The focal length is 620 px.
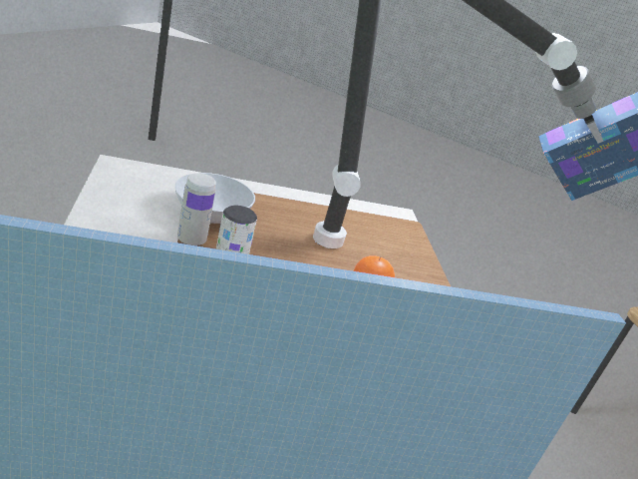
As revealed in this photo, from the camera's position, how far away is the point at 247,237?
1.173m

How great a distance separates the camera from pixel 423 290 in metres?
0.790

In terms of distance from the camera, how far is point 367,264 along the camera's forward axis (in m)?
1.231

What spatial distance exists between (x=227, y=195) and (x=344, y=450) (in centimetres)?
70.5

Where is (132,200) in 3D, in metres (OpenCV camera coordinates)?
(-0.416, -0.088, 1.358)

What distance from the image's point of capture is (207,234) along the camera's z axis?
127.6 cm

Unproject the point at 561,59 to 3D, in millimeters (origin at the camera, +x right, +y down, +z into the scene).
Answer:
(448, -333, 1182)

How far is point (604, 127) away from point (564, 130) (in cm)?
8.1

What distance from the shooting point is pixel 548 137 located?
136.4 centimetres

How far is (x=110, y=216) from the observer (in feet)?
4.199

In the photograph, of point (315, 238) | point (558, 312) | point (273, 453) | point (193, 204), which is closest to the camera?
point (558, 312)

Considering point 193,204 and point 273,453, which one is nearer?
point 273,453

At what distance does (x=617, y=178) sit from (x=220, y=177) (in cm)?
87.3

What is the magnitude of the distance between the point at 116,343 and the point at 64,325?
6.9 cm

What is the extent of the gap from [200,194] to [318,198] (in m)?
0.463

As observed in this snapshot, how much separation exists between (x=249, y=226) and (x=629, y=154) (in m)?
0.807

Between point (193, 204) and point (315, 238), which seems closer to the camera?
point (193, 204)

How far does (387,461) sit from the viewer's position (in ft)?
3.121

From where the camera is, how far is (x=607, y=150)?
132.9 cm

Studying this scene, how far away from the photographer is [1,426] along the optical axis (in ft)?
2.774

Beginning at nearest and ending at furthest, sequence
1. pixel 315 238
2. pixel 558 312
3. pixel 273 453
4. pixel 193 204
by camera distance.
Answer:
1. pixel 558 312
2. pixel 273 453
3. pixel 193 204
4. pixel 315 238

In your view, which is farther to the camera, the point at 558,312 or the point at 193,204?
the point at 193,204

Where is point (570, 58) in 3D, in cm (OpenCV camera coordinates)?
(46.5, -33.5, 118.2)
